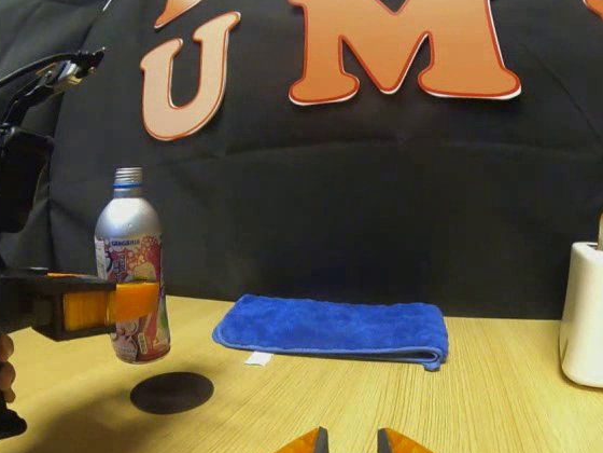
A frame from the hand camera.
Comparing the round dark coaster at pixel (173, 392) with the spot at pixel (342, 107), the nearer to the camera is the round dark coaster at pixel (173, 392).
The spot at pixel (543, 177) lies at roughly 15.7 inches from the camera.
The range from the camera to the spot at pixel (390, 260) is 20.4 inches.
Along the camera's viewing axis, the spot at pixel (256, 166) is 23.1 inches out.
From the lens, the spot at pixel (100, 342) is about 17.5 inches away.
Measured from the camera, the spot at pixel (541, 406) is 8.6 inches away.
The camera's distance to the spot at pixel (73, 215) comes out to 26.3 inches.
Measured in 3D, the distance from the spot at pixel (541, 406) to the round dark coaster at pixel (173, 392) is 14.7 inches.
